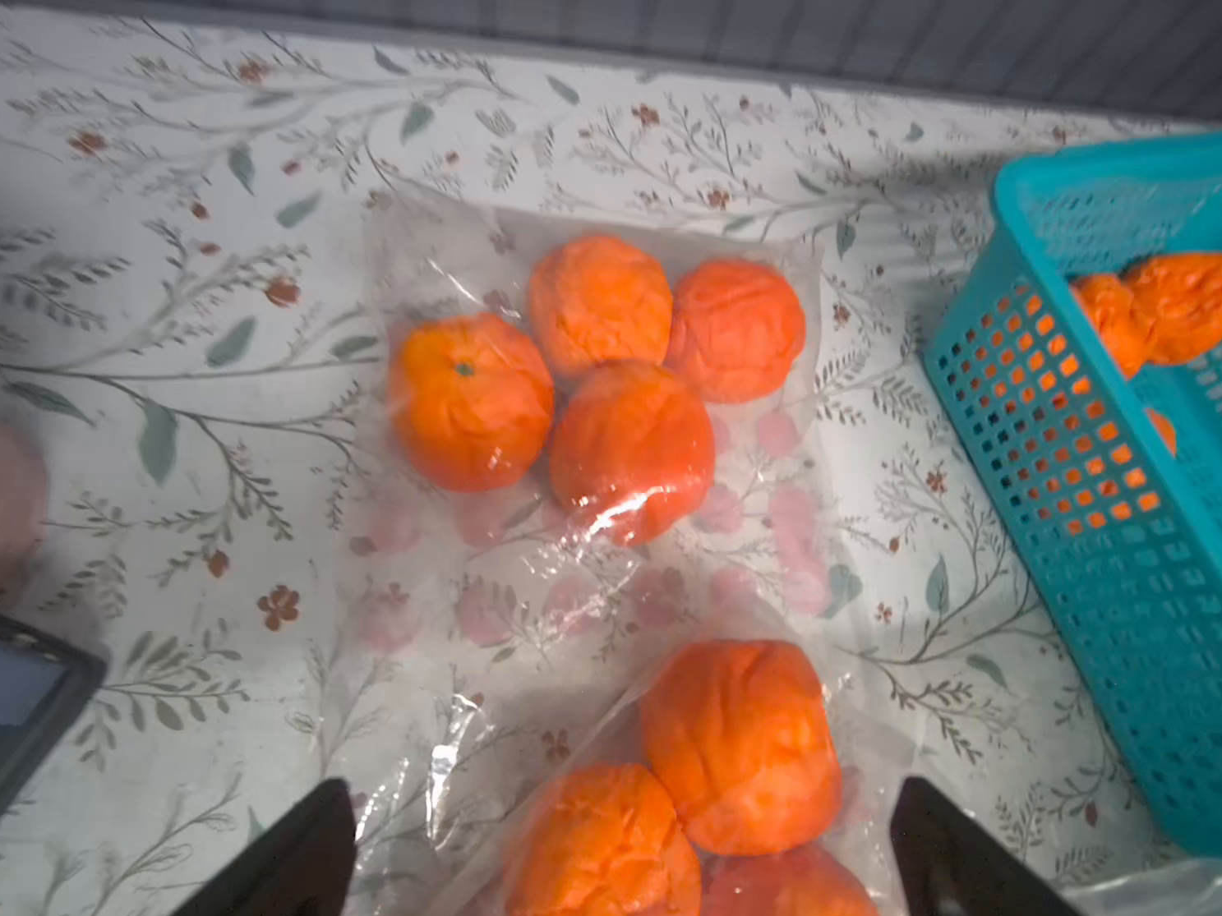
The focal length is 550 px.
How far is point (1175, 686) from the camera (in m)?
0.246
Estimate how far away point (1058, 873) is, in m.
0.262
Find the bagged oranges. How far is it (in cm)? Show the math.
Location: (737, 743)
Edge pixels: (650, 768), (829, 727)
Size in the image = √((829 − 650)² + (768 − 727)²) = 184 px
True size ≈ 6.1 cm
Distance from the camera = focal length × true size ÷ size in the image = 550 × 6.1 ÷ 184 = 18.2 cm
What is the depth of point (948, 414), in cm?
34.1
